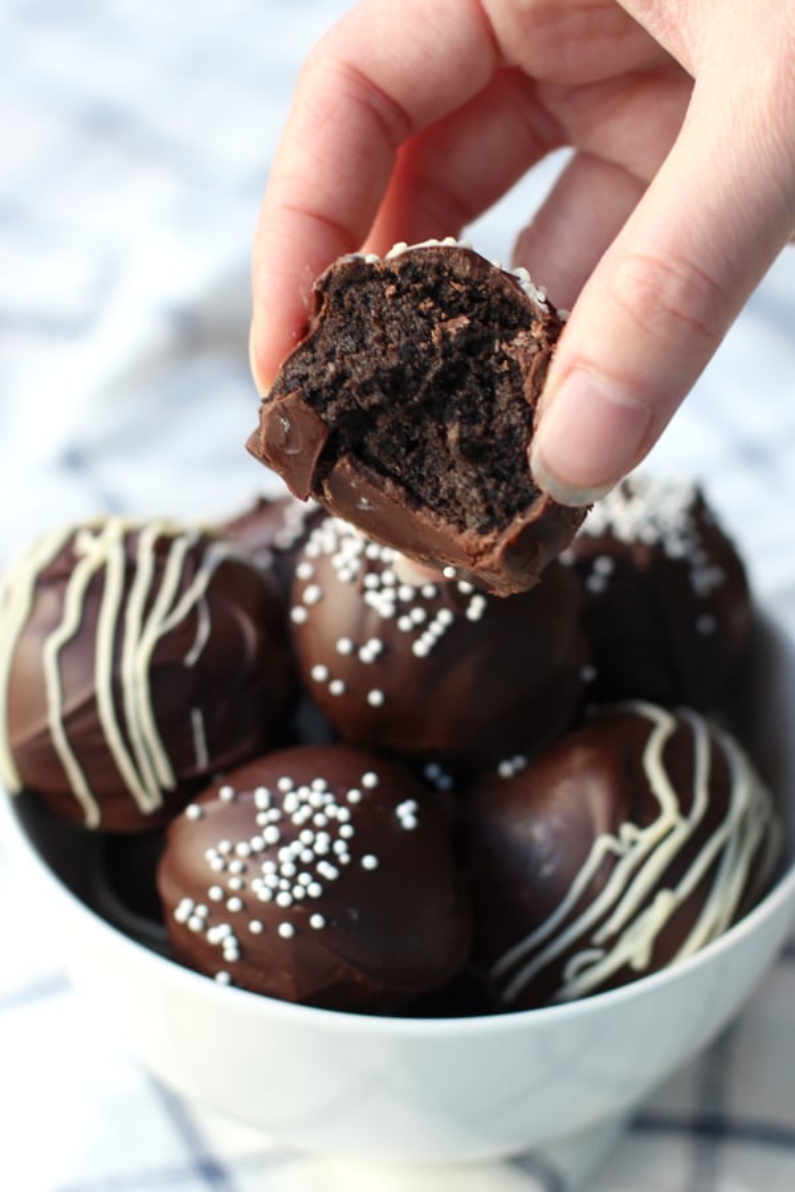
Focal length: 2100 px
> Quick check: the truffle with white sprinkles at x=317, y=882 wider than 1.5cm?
yes
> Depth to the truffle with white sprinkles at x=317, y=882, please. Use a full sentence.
The range from the camera to the truffle with white sprinkles at x=317, y=882 is 24.2cm.
